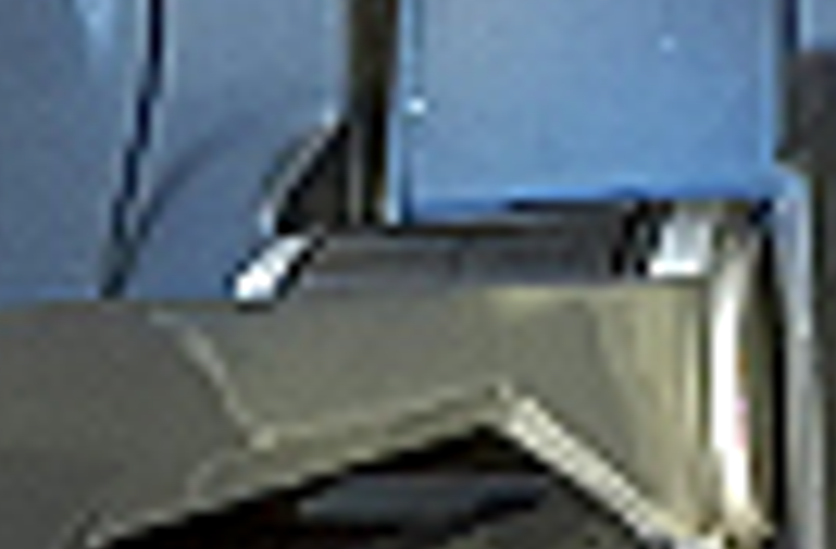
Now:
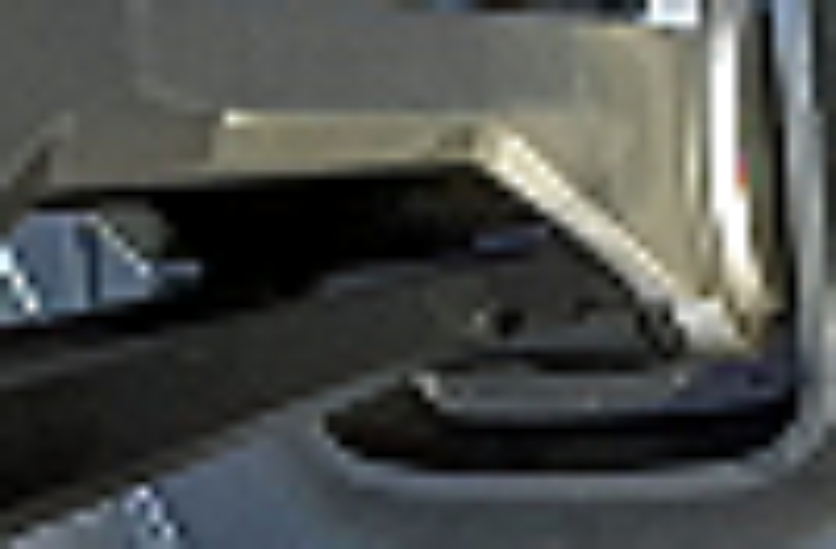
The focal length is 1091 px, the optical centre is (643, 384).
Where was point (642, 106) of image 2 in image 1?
[647, 356]
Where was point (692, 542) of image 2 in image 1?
out of view
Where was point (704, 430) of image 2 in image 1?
out of view
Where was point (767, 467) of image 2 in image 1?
out of view
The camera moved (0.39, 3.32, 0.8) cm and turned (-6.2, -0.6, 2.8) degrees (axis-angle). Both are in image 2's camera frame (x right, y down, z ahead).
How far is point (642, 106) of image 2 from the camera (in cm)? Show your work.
Same point in image 1: (647, 356)
Lens distortion: small
Corrected for the turn = (647, 356) rotated by (6.2, 0.6, -2.8) degrees = (654, 237)
Parallax in y = 237 - 106 = 131 px
Pixels from centre = 237 - 384 = -147 px
Depth = (focal length · move down - pixels from centre · move ahead) / parallax = (1091 · 3.32 - (-147) · 0.8) / 131 = (3622.12 - (-117.6)) / 131 = 3739.72 / 131 = 28.5 cm
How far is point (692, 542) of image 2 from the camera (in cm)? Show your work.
Same point in image 1: out of view, so can't triangulate
Estimated depth ≈ 41.0 cm
